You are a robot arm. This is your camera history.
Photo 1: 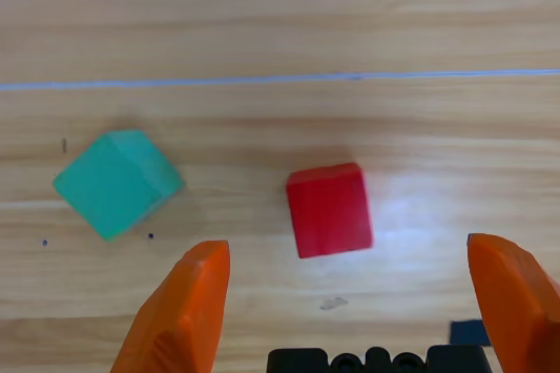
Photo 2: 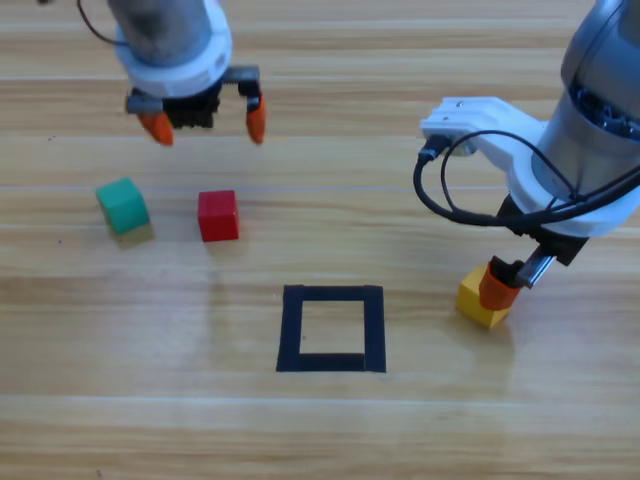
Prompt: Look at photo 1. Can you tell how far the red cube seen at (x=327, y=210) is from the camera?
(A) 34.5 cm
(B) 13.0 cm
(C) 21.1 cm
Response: (C)

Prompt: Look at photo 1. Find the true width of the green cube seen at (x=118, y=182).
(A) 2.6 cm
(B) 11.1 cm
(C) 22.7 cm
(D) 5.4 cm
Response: (D)

